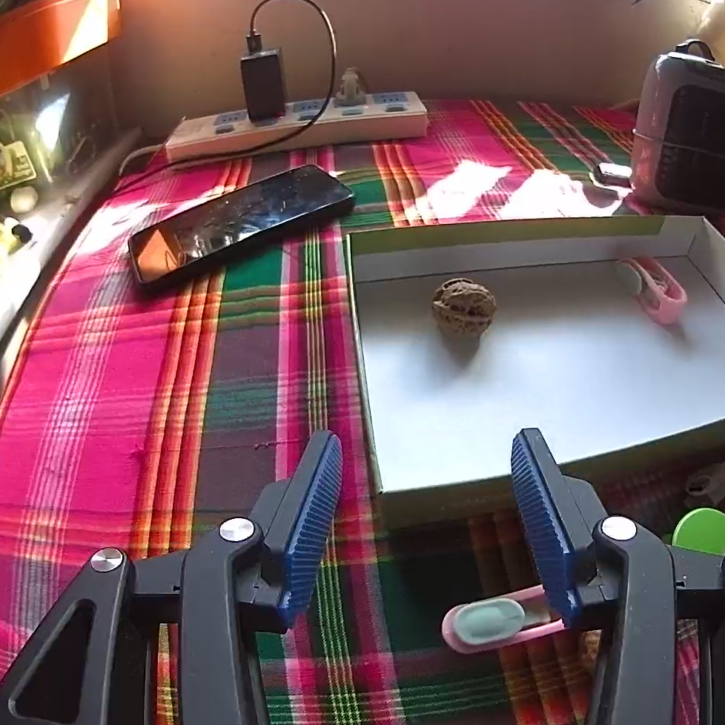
If I want to set a napkin beside the walnut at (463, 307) on the side away from the pink clip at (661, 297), which side of the walnut is that in the image, left or right? Left.
To keep a tool well away from the pink clip, on which side of the walnut should it wait, right or left in the image? Left.
